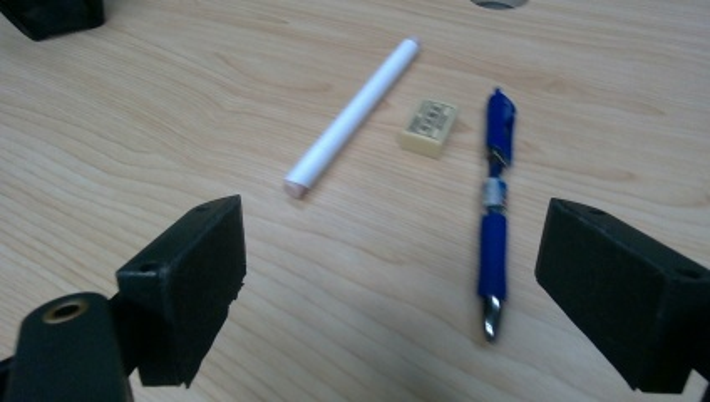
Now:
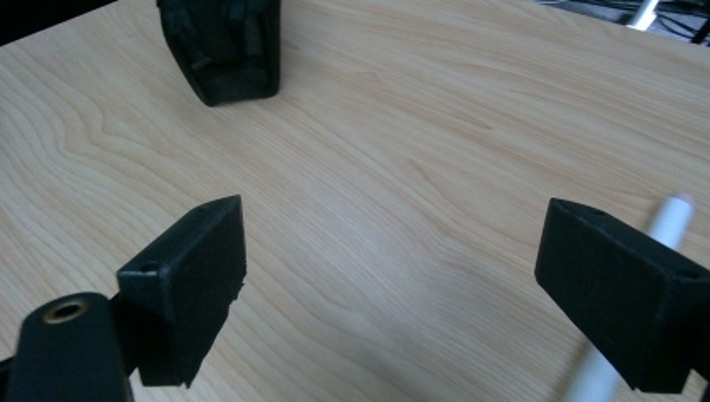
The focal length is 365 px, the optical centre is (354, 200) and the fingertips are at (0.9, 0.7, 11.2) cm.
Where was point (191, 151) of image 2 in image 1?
[19, 75]
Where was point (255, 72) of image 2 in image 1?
[73, 2]
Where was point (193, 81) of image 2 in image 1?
[12, 17]
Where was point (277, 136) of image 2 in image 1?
[101, 54]
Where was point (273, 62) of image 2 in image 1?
out of view
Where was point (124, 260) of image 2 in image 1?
out of view
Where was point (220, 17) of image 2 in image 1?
out of view
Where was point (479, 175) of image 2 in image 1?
[270, 53]
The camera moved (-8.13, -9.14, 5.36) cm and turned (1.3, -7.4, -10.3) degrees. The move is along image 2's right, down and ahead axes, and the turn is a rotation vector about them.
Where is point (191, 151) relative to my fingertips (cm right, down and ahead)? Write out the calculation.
Match in image 1: (19, 75)
Lens distortion: small
Without the rotation = (19, 75) rotated by (-1.3, 7.4, 10.3) degrees = (122, 48)
Parallax in y = 48 - 151 = -103 px
Pixels from centre = 48 - 200 = -152 px
Depth = (focal length * move down - pixels from centre * move ahead) / parallax = (365 * (-9.14) - (-152) * 5.36) / (-103) = (-3336.1 - (-814.72)) / (-103) = -2521.38 / (-103) = 24.5 cm
Right of the camera = (x - centre x) * depth / focal length = (191 - 354) * 24.5 / 365 = -10.9 cm
Down from the camera = (y - centre y) * depth / focal length = (151 - 200) * 24.5 / 365 = -3.3 cm
Offset = (right, down, depth) - fingertips = (-10.9, -3.3, 24.5) - (0.9, 0.7, 11.2) = (-11.8, -4.0, 13.3) cm
If I closed now, would that point be between the fingertips? no
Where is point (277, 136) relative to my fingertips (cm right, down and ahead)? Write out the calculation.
Match in image 1: (101, 54)
Lens distortion: small
Without the rotation = (101, 54) rotated by (-1.3, 7.4, 10.3) degrees = (193, 38)
Parallax in y = 38 - 136 = -98 px
Pixels from centre = 38 - 200 = -162 px
Depth = (focal length * move down - pixels from centre * move ahead) / parallax = (365 * (-9.14) - (-162) * 5.36) / (-98) = (-3336.1 - (-868.32)) / (-98) = -2467.78 / (-98) = 25.2 cm
Right of the camera = (x - centre x) * depth / focal length = (277 - 354) * 25.2 / 365 = -5.3 cm
Down from the camera = (y - centre y) * depth / focal length = (136 - 200) * 25.2 / 365 = -4.4 cm
Offset = (right, down, depth) - fingertips = (-5.3, -4.4, 25.2) - (0.9, 0.7, 11.2) = (-6.2, -5.1, 14.0) cm
If I closed now, would that point be between the fingertips? no
